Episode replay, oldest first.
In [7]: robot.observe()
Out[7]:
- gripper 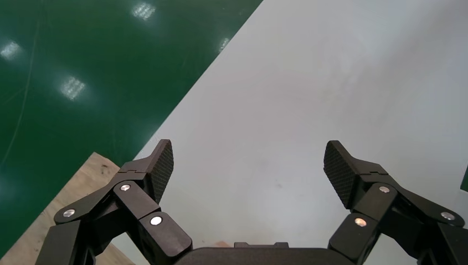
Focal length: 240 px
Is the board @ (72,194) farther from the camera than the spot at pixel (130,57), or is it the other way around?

spot at pixel (130,57)

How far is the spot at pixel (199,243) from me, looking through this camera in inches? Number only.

16.3

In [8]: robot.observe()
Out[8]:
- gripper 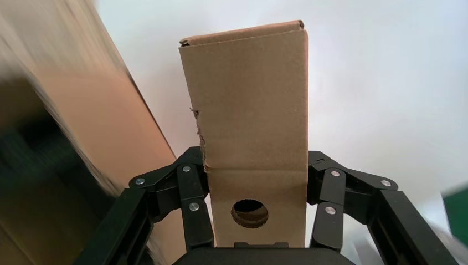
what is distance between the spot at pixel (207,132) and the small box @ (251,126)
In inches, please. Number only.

0.9

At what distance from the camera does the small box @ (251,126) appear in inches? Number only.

4.5

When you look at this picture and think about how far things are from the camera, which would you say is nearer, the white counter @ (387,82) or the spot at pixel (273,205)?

spot at pixel (273,205)

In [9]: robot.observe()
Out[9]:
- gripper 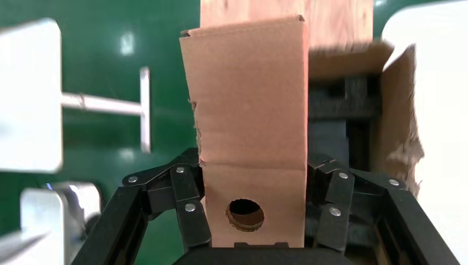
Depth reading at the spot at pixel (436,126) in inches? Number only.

16.8

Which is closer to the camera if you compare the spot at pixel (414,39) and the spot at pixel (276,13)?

spot at pixel (414,39)

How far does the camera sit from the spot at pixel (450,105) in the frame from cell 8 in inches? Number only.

15.2

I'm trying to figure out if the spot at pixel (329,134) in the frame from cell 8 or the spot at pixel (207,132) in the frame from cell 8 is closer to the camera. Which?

spot at pixel (207,132) in the frame from cell 8

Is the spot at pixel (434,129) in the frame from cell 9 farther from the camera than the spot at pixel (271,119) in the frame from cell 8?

Yes

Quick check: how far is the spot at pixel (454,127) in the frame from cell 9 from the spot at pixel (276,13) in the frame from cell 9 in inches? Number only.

15.5

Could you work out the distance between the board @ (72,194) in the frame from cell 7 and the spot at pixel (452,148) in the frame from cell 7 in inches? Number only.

29.0

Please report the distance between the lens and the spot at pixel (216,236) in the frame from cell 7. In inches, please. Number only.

16.4

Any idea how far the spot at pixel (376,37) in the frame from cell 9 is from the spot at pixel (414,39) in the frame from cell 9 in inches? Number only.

2.3

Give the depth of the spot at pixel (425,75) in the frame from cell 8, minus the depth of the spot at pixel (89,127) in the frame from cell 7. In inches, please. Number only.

-4.3

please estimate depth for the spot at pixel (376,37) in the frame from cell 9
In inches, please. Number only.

17.8

